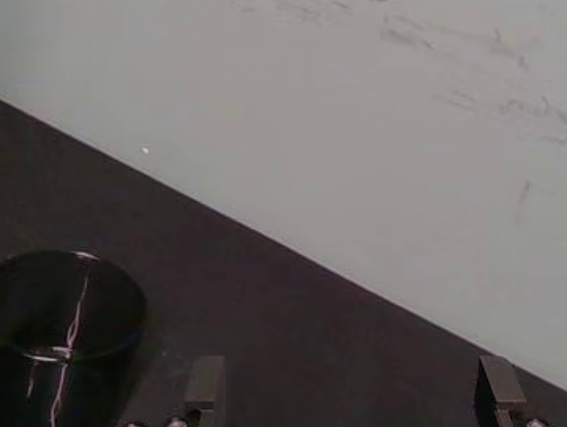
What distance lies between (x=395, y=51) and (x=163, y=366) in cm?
22.4

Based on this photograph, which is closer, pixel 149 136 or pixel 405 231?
pixel 405 231

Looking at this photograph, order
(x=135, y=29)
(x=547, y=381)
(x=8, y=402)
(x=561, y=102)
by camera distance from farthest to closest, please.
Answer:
(x=135, y=29) → (x=547, y=381) → (x=561, y=102) → (x=8, y=402)

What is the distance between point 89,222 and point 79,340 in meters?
0.118

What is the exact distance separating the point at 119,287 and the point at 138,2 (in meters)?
0.233

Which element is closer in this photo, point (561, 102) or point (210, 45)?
point (561, 102)

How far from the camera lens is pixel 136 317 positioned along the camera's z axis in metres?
0.265

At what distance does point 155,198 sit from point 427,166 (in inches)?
7.37

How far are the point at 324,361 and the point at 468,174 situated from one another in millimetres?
145

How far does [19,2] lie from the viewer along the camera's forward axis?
0.465 meters

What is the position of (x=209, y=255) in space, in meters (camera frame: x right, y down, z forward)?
(-0.047, 0.026, 0.404)

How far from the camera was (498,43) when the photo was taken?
35.0 centimetres

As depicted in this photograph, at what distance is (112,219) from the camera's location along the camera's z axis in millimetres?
406

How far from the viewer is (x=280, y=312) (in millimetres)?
378

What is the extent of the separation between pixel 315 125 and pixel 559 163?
15.6 centimetres

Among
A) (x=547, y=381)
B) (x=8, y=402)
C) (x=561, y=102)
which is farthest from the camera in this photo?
(x=547, y=381)

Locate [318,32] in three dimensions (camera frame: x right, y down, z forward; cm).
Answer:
(2.2, -11.4, 38.8)

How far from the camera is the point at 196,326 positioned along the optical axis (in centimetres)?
34.7

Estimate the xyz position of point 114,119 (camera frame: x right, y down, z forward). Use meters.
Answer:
(-0.125, -0.070, 0.470)

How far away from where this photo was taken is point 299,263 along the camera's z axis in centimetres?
42.7

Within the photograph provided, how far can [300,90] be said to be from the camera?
406mm

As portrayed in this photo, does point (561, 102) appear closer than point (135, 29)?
Yes

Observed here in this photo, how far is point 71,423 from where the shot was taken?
0.247m
